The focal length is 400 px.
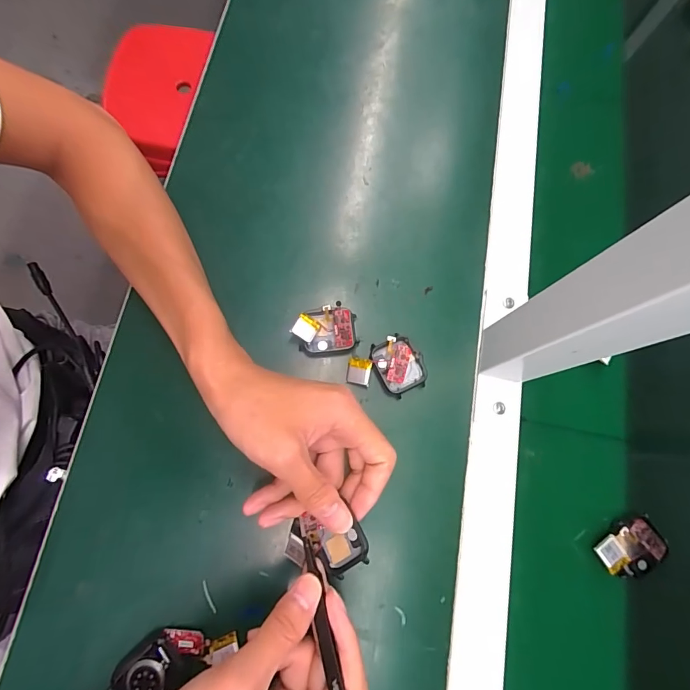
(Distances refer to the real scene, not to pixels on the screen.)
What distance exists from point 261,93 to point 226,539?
40.4cm

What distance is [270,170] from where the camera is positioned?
0.377 metres

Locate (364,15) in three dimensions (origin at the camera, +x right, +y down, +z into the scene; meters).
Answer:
(0.021, -0.354, 0.428)

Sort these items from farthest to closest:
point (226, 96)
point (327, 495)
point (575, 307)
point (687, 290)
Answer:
point (226, 96) → point (327, 495) → point (575, 307) → point (687, 290)

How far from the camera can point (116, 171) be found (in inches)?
11.47

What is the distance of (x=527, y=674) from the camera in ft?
0.966

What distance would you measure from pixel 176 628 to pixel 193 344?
197mm

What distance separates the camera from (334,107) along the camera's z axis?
39.8 centimetres

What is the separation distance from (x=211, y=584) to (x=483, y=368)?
0.858 ft

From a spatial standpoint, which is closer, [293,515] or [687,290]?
[687,290]

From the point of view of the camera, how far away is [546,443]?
1.109 feet

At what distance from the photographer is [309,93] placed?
400mm

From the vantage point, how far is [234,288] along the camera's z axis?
0.342 meters

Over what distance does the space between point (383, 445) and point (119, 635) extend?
227 millimetres

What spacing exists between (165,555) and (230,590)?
0.054 meters

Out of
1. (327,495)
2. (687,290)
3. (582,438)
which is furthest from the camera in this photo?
(582,438)

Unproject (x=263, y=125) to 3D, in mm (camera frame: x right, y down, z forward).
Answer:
(-80, -214, 389)

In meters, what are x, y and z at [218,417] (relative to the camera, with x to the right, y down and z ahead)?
(-0.079, 0.045, 0.249)

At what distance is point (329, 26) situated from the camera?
0.414m

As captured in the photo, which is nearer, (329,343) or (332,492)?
(332,492)

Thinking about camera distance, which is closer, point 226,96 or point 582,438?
point 582,438

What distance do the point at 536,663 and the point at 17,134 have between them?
532 mm

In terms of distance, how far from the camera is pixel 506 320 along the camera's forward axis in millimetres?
308
